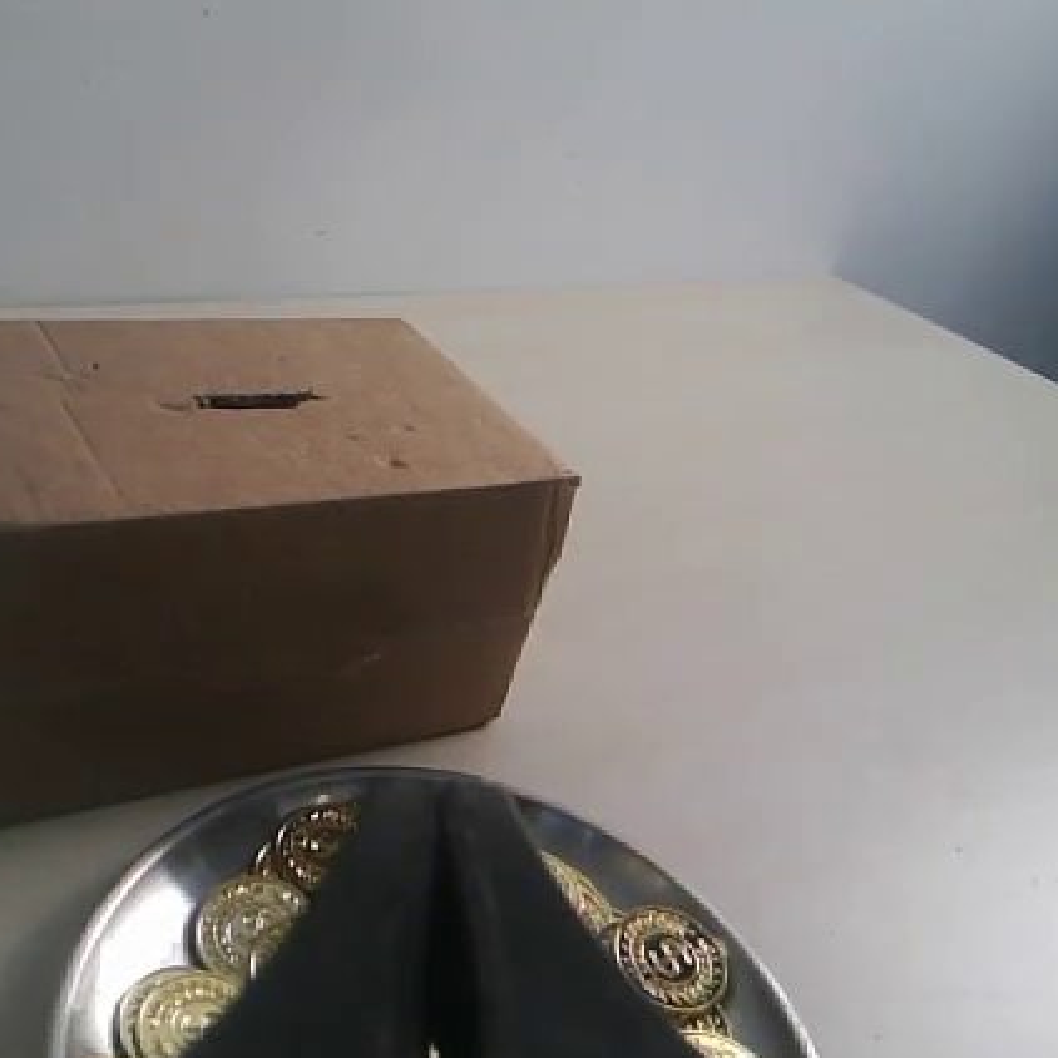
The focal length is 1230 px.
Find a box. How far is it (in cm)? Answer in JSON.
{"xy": [181, 552], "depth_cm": 34.3}
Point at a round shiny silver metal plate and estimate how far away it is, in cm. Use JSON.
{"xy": [136, 933], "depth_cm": 33.3}
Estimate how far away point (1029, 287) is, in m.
1.368
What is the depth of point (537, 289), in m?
0.931
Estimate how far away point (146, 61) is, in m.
0.668
